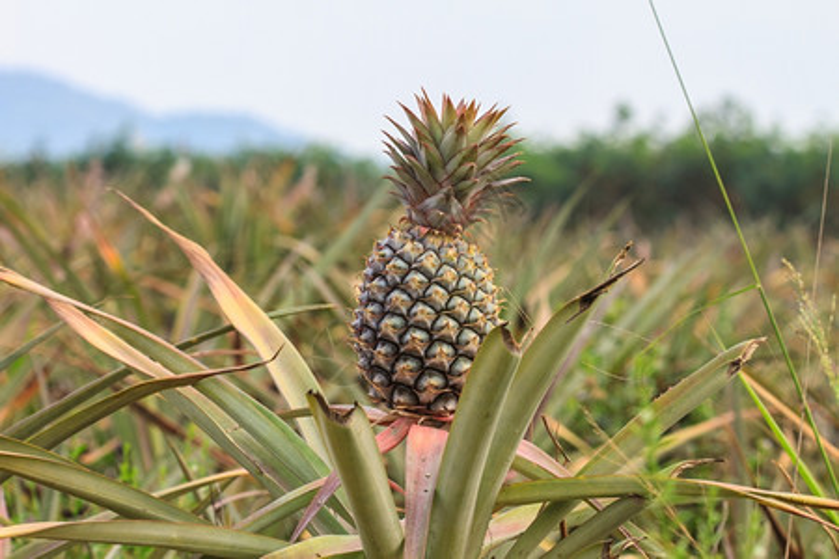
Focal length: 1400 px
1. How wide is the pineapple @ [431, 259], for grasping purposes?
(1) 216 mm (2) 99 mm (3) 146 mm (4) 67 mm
(2)
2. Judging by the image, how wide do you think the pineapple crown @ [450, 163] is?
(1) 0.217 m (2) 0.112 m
(2)
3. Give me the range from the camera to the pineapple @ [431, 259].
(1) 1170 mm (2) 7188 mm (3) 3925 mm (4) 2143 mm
(1)
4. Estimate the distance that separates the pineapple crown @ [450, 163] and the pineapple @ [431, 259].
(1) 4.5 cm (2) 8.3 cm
(2)
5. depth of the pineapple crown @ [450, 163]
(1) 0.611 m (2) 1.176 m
(2)
